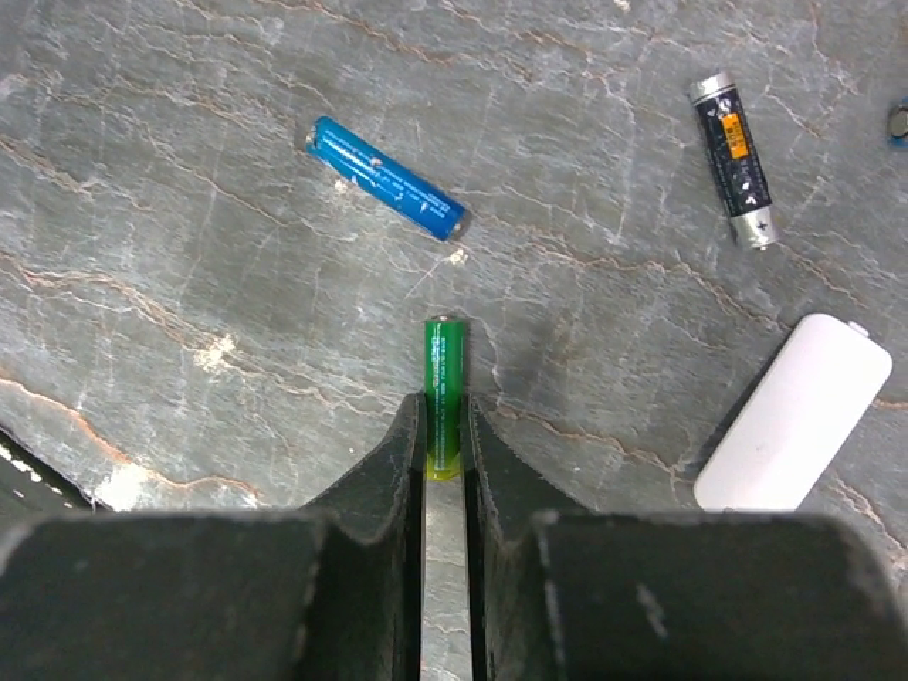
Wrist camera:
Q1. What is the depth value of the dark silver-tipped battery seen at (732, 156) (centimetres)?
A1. 13.1 cm

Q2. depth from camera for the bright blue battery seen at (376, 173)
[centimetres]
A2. 13.5 cm

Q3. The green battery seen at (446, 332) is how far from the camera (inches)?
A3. 5.6 in

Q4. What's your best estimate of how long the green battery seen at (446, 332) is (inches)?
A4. 1.7 in

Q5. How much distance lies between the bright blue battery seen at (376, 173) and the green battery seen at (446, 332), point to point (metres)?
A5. 0.043 m

